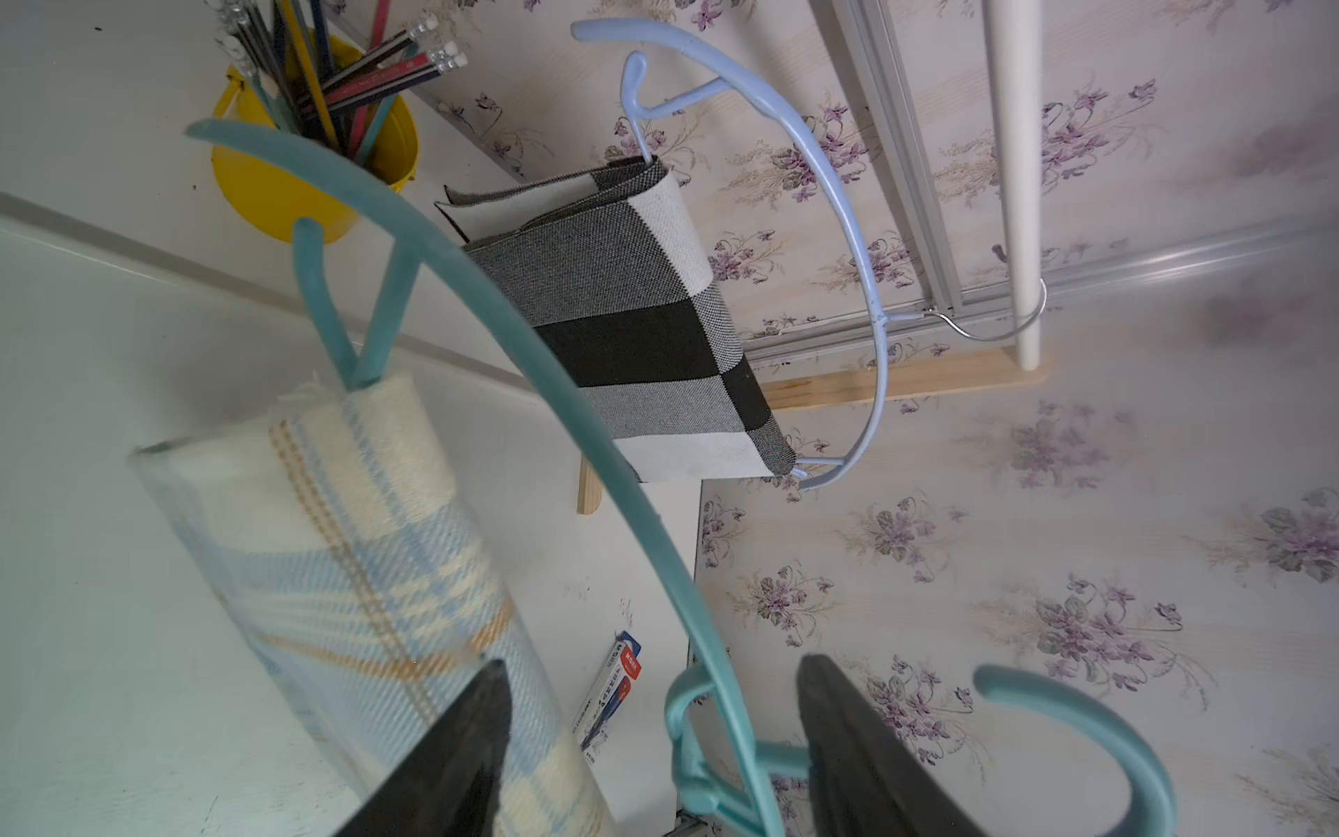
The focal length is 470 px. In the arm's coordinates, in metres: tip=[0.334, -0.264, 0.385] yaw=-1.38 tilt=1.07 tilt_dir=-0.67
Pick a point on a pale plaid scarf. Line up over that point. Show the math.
Pale plaid scarf: pixel (347, 552)
Where the gripper would land: (422, 608)
Gap right in the picture ≈ -0.017 m
Gap up in the picture ≈ 0.018 m
Picture right, in the arm's axes = (cos(yaw), sin(yaw)) = (cos(-1.38), sin(-1.38)) = (0.190, -0.982)
Picture up, in the arm's axes = (-sin(yaw), cos(yaw)) = (0.982, 0.190)
Move = gap right × picture right + gap up × picture up = -0.017 × (0.190, -0.982) + 0.018 × (0.982, 0.190) = (0.014, 0.020) m
New position = tip + move = (0.334, -0.264) + (0.014, 0.020) = (0.348, -0.244) m
Length of the move = √(0.014² + 0.020²) = 0.024 m
Already lined up (within 0.02 m)? 0.024 ≥ 0.02, so no
